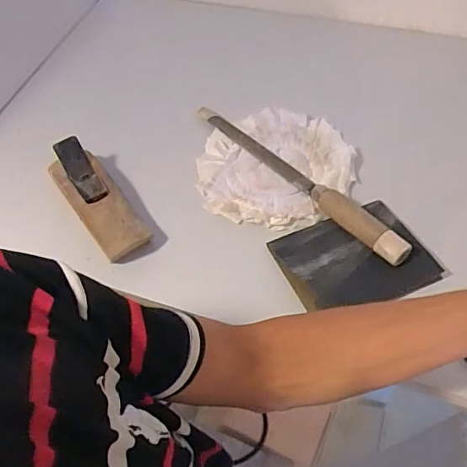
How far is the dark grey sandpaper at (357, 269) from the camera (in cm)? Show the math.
Opposite edges: (267, 244), (447, 274)
Real size ≈ 18.3 cm
Size in pixels = √((447 - 267)² + (274 - 244)²) = 182 px
Focal length ≈ 490 px
Depth = focal length · real size / size in pixels = 490 · 18.3 / 182 = 49.3 cm
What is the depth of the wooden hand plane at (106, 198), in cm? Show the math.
Opposite edges: (56, 142), (134, 252)
Real size ≈ 14.9 cm
Size in pixels = √((134 - 56)² + (252 - 142)²) = 135 px
Depth = focal length · real size / size in pixels = 490 · 14.9 / 135 = 54.1 cm
